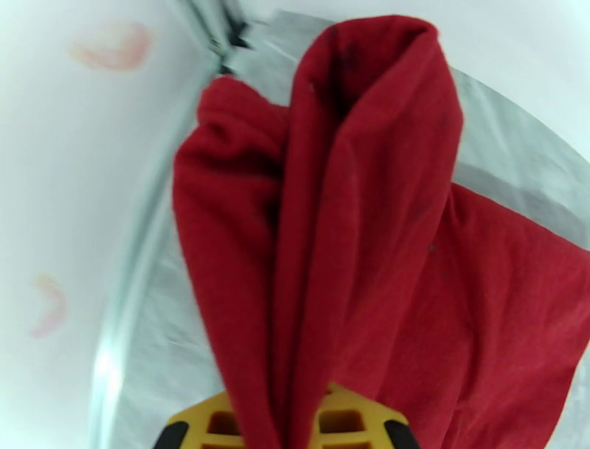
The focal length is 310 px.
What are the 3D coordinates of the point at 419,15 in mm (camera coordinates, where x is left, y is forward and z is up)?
(-85, 146, 140)

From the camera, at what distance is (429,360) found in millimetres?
149

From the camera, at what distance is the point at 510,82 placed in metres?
0.155

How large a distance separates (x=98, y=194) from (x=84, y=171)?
0.025m

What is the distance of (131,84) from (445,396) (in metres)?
0.288

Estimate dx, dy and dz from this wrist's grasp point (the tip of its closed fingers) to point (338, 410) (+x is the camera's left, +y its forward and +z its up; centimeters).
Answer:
(-1.0, -2.3, 0.4)

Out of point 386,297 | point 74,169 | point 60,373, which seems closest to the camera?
point 386,297

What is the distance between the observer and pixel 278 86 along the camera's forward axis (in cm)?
19.3

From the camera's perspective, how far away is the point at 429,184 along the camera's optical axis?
14.2 centimetres

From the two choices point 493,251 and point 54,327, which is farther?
point 54,327

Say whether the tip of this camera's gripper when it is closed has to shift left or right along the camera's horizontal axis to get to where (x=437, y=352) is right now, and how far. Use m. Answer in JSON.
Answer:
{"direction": "right", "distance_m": 0.083}

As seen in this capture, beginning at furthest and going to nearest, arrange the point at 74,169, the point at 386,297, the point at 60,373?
1. the point at 60,373
2. the point at 74,169
3. the point at 386,297

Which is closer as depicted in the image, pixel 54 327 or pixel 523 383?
pixel 523 383

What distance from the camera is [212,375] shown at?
7.30 inches

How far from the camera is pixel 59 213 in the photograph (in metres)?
0.165

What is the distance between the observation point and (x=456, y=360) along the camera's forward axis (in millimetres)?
147

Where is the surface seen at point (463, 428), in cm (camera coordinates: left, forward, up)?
(-11.4, 14.1, -12.7)

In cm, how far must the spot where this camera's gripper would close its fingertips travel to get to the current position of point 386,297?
7.0

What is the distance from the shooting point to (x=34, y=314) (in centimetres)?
16.1

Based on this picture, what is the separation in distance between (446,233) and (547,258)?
0.086 m

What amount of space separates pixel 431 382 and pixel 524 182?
15.2 cm

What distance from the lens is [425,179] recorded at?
0.459ft

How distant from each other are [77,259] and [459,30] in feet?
1.032

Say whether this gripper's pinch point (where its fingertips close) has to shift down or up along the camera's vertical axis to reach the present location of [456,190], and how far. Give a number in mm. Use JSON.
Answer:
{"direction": "up", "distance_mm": 73}

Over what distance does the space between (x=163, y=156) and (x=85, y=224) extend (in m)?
0.079

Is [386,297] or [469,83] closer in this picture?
[386,297]

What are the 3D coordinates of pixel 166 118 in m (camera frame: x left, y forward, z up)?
(0.096, 0.220, 0.090)
